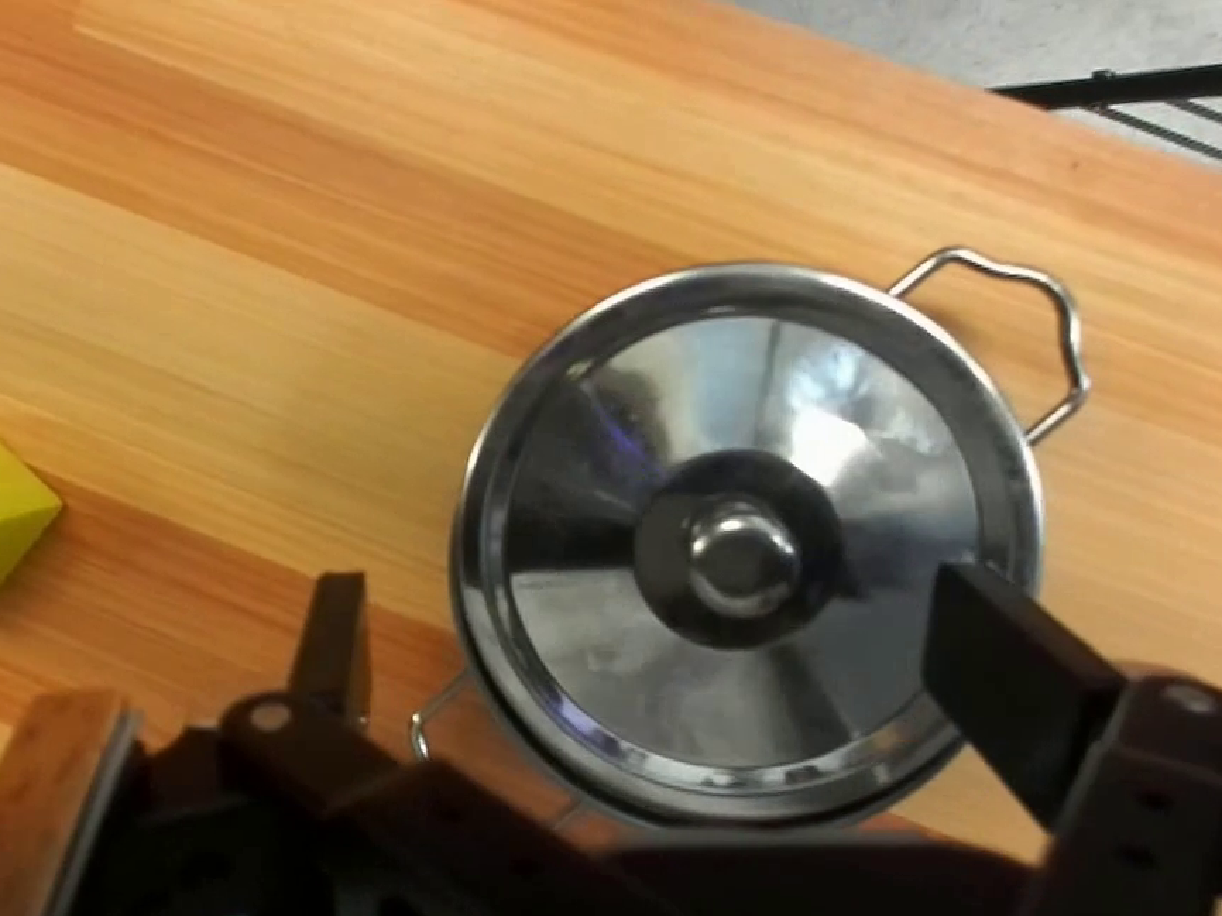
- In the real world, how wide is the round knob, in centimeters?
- 2.1cm
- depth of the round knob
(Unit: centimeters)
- 20.3cm
